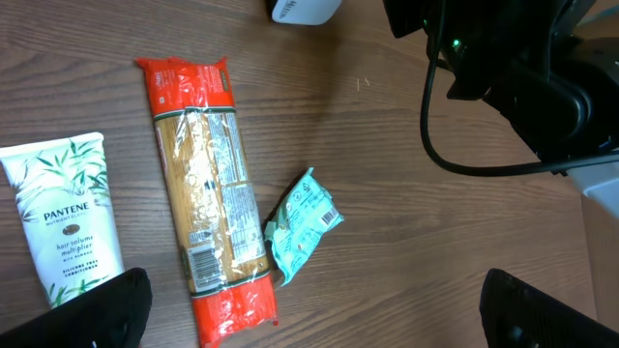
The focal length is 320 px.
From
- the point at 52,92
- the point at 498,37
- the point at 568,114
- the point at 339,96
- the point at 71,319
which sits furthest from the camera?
the point at 339,96

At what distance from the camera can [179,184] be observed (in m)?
0.310

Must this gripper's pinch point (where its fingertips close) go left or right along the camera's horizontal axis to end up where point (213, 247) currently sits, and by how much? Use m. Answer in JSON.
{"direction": "left", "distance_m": 0.096}

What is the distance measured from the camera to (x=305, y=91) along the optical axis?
1.388 ft

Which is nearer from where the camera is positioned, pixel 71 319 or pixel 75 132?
pixel 71 319

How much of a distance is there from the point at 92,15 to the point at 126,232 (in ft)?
0.718

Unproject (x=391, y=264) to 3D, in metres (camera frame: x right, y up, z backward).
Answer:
(0.119, -0.132, -0.463)

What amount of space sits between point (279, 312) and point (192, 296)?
108mm

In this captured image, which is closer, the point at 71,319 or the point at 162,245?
the point at 71,319

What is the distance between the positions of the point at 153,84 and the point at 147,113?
0.032 m

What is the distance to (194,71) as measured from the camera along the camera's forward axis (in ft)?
1.059

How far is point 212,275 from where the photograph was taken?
1.023 ft

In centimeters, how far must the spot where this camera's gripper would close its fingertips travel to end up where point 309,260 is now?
31.2

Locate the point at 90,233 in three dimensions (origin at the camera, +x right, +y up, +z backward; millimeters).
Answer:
(-189, -50, -267)

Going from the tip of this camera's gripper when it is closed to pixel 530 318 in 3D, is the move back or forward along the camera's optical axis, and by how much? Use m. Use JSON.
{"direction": "back", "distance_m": 0.025}

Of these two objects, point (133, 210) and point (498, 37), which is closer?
point (498, 37)

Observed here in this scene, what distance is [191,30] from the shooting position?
357 mm

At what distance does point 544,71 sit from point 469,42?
0.171 ft

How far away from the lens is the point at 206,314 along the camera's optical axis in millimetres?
309

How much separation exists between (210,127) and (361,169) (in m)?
0.225

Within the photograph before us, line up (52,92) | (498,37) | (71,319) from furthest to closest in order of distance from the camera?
(52,92) > (498,37) > (71,319)

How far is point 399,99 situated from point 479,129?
8.28 inches

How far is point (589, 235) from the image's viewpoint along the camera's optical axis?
77.6 cm

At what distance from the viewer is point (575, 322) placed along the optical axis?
0.208 ft

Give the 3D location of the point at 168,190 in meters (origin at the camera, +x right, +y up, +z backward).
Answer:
(-0.143, -0.016, -0.317)

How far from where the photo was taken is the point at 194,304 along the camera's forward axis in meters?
0.312

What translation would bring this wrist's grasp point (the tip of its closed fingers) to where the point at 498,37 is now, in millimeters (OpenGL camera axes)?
(127, 126, -113)
